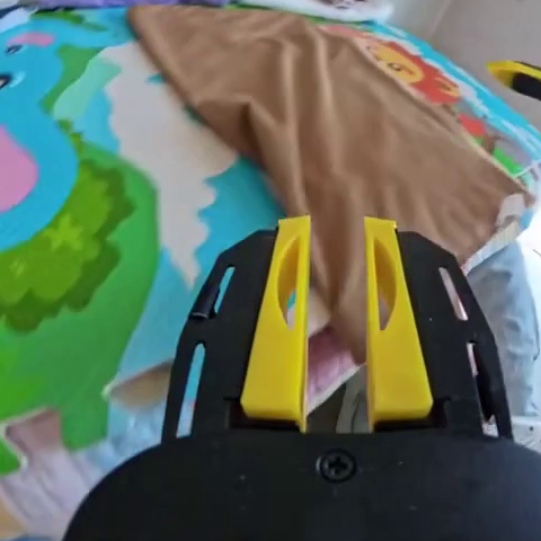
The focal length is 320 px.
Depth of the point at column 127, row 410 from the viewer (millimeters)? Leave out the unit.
184
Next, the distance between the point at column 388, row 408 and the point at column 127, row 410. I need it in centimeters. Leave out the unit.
18
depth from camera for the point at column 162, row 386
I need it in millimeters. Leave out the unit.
203
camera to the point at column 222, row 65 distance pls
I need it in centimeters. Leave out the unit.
37
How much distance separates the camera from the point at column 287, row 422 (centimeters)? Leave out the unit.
7
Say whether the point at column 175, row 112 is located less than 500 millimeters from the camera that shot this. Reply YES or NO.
YES
